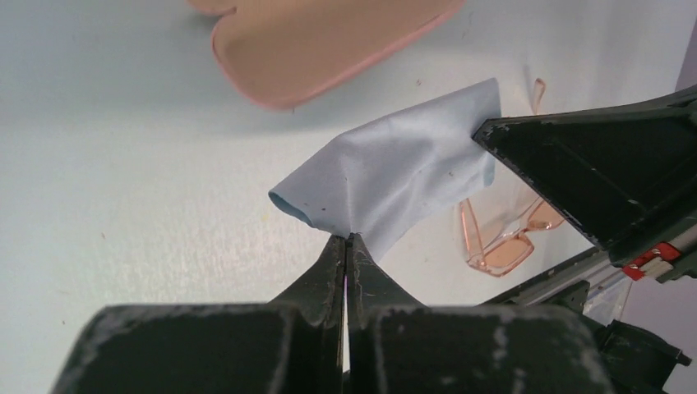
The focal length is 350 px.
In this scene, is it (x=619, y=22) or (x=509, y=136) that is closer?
(x=509, y=136)

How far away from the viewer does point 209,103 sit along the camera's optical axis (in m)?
0.20

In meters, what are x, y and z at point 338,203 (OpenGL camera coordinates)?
(-0.005, -0.002, -0.141)

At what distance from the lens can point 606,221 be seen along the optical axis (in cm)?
16.1

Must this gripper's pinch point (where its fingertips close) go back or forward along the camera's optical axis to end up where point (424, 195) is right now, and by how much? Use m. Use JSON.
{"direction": "forward", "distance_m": 0.024}

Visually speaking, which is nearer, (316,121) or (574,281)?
(316,121)

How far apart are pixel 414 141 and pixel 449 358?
139 mm

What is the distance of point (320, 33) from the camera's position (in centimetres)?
21.6

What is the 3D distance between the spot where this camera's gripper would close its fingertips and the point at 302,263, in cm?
12.0

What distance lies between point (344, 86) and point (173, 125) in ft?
0.36

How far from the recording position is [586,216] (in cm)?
16.6

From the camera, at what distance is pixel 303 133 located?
0.23 meters

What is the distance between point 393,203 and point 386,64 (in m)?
0.13

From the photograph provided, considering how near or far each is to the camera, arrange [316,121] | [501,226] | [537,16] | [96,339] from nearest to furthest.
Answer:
[96,339], [316,121], [537,16], [501,226]

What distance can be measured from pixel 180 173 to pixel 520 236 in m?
0.33

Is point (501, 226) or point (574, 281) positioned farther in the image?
point (574, 281)

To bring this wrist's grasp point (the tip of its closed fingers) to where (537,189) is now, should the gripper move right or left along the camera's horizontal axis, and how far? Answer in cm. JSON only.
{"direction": "right", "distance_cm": 9.6}

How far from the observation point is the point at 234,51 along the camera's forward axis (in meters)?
0.19

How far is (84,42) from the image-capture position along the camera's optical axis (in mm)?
160

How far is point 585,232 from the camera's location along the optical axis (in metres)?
0.17

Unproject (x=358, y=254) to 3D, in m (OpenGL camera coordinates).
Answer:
(0.003, -0.018, -0.116)

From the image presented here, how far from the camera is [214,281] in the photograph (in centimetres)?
22.7

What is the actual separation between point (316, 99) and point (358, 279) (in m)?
0.16

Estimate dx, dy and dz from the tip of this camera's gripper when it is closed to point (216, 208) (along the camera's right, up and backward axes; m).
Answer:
(-0.080, 0.011, -0.065)

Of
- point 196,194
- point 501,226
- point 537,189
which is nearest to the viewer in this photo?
point 537,189

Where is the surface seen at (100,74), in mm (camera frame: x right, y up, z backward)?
(-119, 59, -166)

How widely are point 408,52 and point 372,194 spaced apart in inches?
5.98
